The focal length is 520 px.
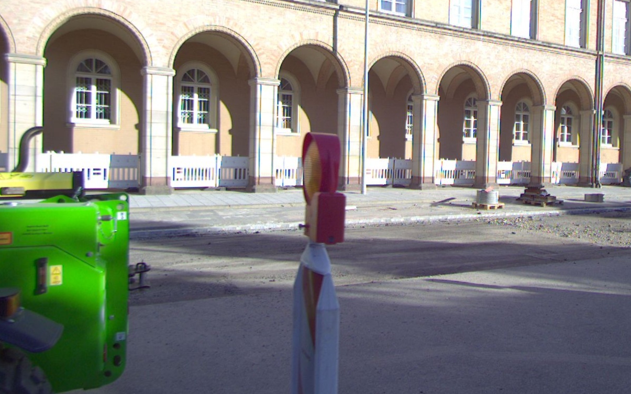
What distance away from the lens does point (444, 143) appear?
2264 cm

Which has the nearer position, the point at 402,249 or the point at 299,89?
the point at 402,249

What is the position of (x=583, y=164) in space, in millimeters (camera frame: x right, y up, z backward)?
(12213, 1380, -22166)

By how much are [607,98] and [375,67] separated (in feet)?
47.9

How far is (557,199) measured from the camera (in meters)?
16.2

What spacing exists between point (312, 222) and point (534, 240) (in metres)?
4.98

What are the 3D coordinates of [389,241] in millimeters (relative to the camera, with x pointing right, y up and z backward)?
(1410, -823, -9803)

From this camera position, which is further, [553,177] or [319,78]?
[553,177]

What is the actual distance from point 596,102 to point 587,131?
1.30 m

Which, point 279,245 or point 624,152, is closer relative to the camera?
point 279,245

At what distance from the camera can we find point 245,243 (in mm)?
9698

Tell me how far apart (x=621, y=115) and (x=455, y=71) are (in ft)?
30.3

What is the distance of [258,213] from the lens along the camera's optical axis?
12450mm

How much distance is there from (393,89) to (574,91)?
438 inches

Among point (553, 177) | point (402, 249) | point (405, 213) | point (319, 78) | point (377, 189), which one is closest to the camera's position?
point (402, 249)

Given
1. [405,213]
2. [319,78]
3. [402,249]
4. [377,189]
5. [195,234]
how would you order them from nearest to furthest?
[402,249]
[195,234]
[405,213]
[377,189]
[319,78]

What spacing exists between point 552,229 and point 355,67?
28.7 ft

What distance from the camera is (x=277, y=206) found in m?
13.3

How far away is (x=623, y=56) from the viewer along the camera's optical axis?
2217 centimetres

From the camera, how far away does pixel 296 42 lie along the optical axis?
16.7 metres

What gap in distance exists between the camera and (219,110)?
18.8 m

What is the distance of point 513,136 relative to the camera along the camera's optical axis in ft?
80.2

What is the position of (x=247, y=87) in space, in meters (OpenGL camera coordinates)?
(-2.44, 3.85, -19.19)
